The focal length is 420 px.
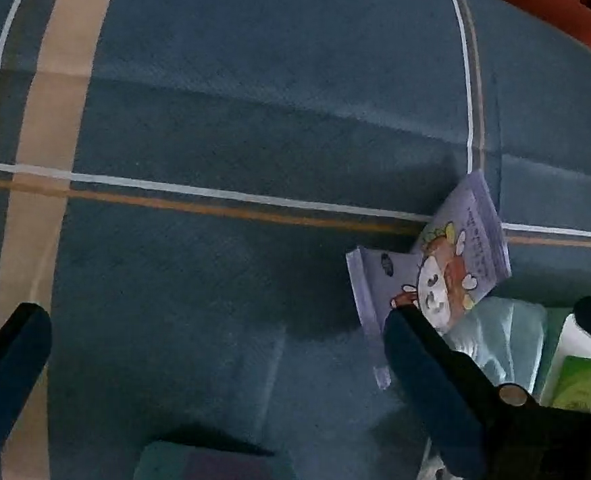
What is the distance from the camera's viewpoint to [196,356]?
16.2 centimetres

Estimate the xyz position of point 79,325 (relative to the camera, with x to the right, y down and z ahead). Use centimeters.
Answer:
(-8.4, 3.7, 14.8)

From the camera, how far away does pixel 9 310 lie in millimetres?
138

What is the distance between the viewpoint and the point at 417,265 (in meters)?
0.159

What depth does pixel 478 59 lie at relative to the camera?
0.693 feet

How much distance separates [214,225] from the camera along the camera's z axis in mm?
164

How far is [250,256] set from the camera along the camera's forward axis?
0.169 m

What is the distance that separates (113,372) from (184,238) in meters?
0.063

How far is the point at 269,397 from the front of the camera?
0.172 meters

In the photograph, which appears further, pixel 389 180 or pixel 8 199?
pixel 389 180

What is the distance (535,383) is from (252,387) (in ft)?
0.511

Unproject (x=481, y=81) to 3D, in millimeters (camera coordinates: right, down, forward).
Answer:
(111, -86, 211)

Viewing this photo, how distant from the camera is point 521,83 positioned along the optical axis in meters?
0.223

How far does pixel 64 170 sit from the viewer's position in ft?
0.475

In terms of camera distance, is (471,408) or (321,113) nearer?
(471,408)

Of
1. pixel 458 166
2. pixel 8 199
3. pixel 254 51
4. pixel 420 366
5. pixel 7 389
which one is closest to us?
pixel 7 389

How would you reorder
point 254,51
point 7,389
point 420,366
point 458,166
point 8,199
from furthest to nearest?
point 458,166 → point 254,51 → point 8,199 → point 420,366 → point 7,389

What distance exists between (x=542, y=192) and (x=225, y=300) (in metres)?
0.198

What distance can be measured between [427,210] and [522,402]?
5.03 inches

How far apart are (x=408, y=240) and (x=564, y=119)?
0.163 meters

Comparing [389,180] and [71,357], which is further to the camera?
[389,180]

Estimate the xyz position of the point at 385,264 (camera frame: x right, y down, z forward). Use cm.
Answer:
(3.5, 1.0, 16.0)

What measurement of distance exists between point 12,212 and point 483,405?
0.563 feet
